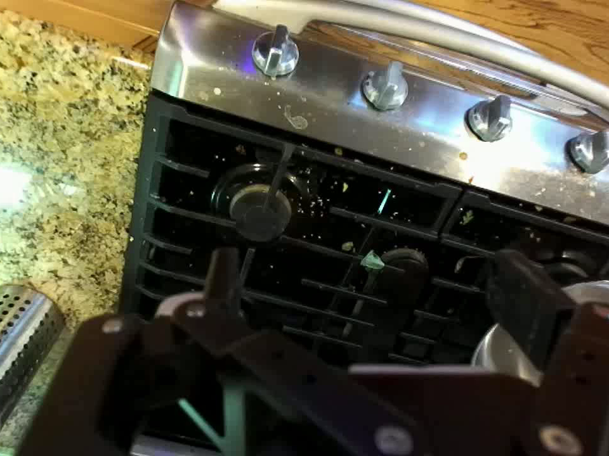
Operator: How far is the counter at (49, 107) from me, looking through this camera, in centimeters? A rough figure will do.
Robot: 53 centimeters
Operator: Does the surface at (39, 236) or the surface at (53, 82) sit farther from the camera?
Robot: the surface at (39, 236)
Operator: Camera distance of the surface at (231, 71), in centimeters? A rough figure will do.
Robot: 48 centimeters
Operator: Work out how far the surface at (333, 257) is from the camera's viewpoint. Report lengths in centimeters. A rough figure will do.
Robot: 63 centimeters
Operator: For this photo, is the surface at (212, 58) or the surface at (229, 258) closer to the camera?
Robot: the surface at (229, 258)
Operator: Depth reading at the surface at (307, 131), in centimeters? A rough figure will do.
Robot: 53 centimeters
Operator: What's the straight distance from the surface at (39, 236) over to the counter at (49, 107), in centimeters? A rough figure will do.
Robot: 19 centimeters
